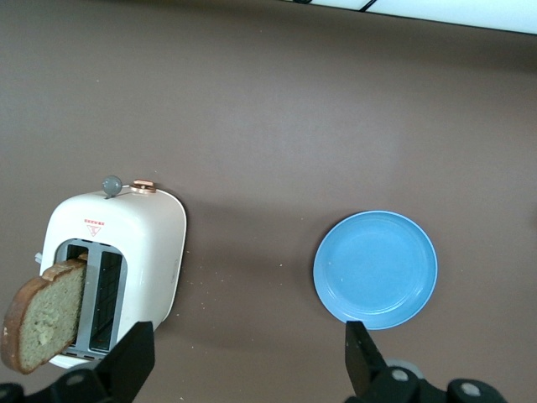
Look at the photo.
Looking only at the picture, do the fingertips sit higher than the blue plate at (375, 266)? No.
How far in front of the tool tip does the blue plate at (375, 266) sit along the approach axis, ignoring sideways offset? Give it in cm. That'd be 36.8cm.
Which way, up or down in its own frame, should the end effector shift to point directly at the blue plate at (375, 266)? You'd move down.
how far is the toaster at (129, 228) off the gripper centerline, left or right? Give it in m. 0.154m left, approximately.
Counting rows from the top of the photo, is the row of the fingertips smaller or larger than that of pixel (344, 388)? The row number is smaller for the fingertips.
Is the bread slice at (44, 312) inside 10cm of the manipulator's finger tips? No
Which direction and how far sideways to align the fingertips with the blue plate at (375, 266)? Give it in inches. From here, 7.2in right.
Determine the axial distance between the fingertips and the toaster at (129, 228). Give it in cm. About 21.3cm along the axis.
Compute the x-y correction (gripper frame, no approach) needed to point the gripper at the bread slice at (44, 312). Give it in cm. Move the gripper 22.9cm left and 6.6cm down.
